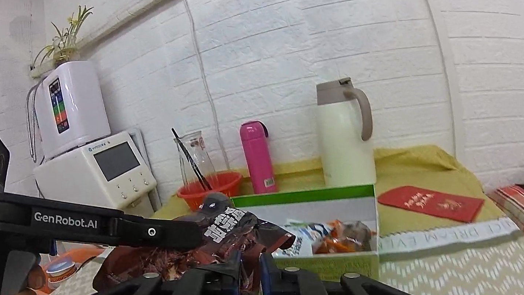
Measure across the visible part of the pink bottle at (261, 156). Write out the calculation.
Physical size ≈ 6.3 cm
Edges: (246, 159), (270, 155)
Size in pixels = √((270 − 246)² + (159 − 155)²) = 24 px
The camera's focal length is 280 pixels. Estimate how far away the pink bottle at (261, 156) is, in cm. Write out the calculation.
Distance = focal length × physical size / size in pixels = 280 × 6.3 / 24 = 73.5 cm
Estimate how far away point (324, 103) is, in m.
0.59
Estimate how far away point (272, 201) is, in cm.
51.7
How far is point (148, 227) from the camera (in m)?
0.15
